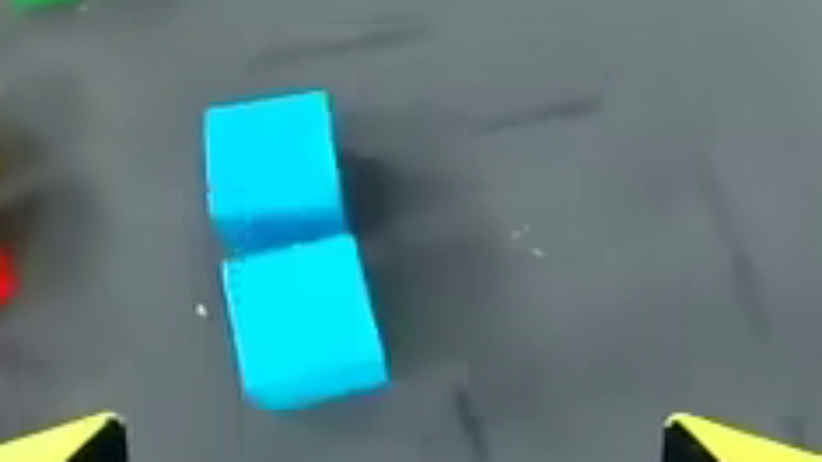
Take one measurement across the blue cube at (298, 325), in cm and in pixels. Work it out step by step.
True size ≈ 3.0 cm
Edge pixels: (236, 339), (373, 310)
Size in the image = √((373 − 236)² + (339 − 310)²) = 140 px
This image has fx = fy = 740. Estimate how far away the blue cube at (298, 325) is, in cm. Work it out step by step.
Distance = focal length × true size ÷ size in the image = 740 × 3.0 ÷ 140 = 15.9 cm
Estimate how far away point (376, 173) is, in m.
0.20
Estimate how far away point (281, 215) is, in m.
0.17
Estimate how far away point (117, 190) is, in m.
0.20
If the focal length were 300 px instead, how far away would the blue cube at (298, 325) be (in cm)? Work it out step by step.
Distance = focal length × true size ÷ size in the image = 300 × 3.0 ÷ 140 = 6.4 cm
